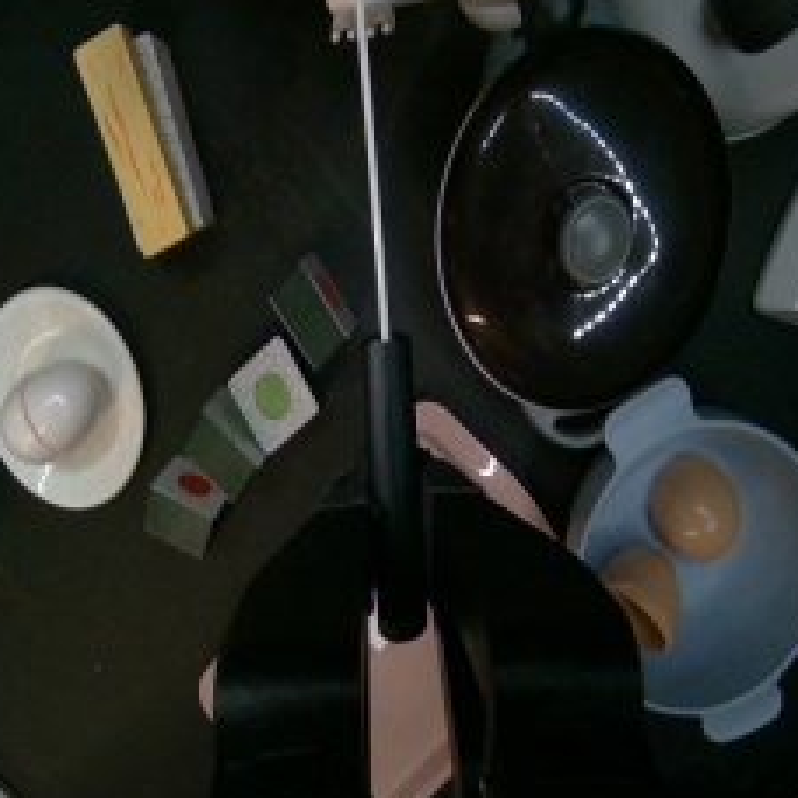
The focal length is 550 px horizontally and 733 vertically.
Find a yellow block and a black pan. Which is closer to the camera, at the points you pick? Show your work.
Yellow block: pixel (138, 131), depth ≈ 25.7 cm
Black pan: pixel (586, 201), depth ≈ 20.1 cm
Depths: 20.1 < 25.7
Closer: black pan
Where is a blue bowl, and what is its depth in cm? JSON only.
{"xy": [743, 621], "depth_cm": 29.0}
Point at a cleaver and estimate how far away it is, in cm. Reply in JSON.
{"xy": [386, 393], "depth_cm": 11.3}
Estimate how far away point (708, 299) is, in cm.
22.3
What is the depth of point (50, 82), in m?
0.292
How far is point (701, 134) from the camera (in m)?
0.207
